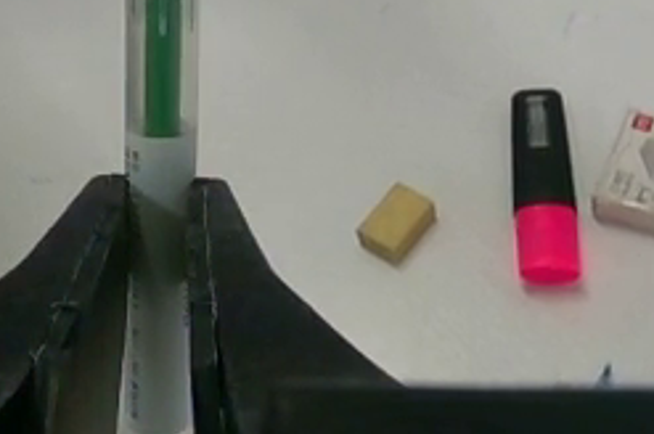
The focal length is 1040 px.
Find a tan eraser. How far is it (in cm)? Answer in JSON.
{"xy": [401, 218], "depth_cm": 48.0}
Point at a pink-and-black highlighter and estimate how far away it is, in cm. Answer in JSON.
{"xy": [541, 173], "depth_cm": 47.2}
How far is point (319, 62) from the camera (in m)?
0.572
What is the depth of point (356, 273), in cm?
47.9
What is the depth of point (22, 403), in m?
0.073
